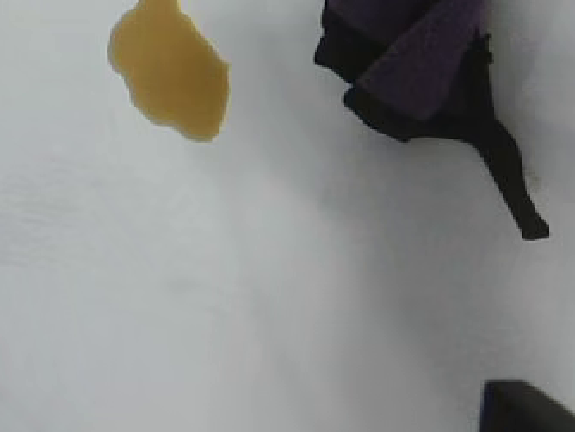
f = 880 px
The camera is separated from the spot at 484,69 by 0.28m.
Measured in 3D, the distance from the spot at 109,226 to the spot at 519,367 is 0.19m.
The z-distance from the camera to the spot at 476,49 is 0.28m.
The camera is separated from the spot at 150,61 by 0.37m.
The estimated depth of the spot at 520,102 from the camera is 0.28m.
Of the spot at 519,367 and the spot at 109,226, the camera is closer to the spot at 519,367.
Measured from the camera, the spot at 486,171 is 0.29m away.
